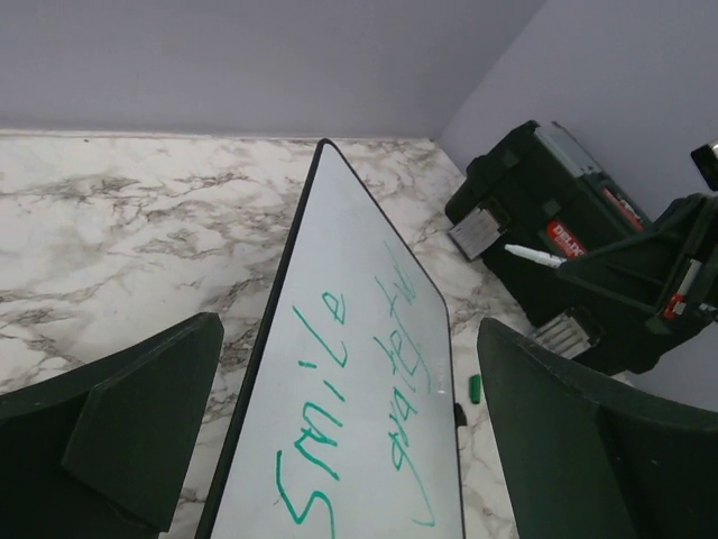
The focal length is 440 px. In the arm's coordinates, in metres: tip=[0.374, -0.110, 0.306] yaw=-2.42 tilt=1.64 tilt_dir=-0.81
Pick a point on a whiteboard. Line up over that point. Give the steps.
Whiteboard: at (340, 449)
Going straight down, the gripper lands at: (240, 447)
Error right in the picture ≈ 0.076 m
Error up in the picture ≈ 0.029 m
Picture right, in the arm's axes = (cos(yaw), sin(yaw)) = (cos(-2.42), sin(-2.42)) = (-0.751, -0.661)
Picture up, in the arm's axes = (-sin(yaw), cos(yaw)) = (0.661, -0.751)
Move = error right · picture right + error up · picture up = 0.076 · (-0.751, -0.661) + 0.029 · (0.661, -0.751) = (-0.038, -0.072) m
New position = tip + move = (0.374, -0.110) + (-0.038, -0.072) = (0.336, -0.182) m
Distance to move = √((-0.038)² + (-0.072)²) = 0.081 m
Lined up before moving (within 0.02 m)? 0.081 ≥ 0.02, so no
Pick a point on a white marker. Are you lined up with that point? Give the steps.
White marker: at (540, 257)
Going straight down, the gripper lands at: (240, 447)
Error right in the picture ≈ 0.225 m
Error up in the picture ≈ 0.201 m
Picture right, in the arm's axes = (cos(yaw), sin(yaw)) = (cos(-2.42), sin(-2.42)) = (-0.751, -0.661)
Picture up, in the arm's axes = (-sin(yaw), cos(yaw)) = (0.661, -0.751)
Move = error right · picture right + error up · picture up = 0.225 · (-0.751, -0.661) + 0.201 · (0.661, -0.751) = (-0.036, -0.300) m
New position = tip + move = (0.374, -0.110) + (-0.036, -0.300) = (0.338, -0.410) m
Distance to move = √((-0.036)² + (-0.300)²) = 0.302 m
Lined up (within 0.02 m)? 0.302 ≥ 0.02, so no
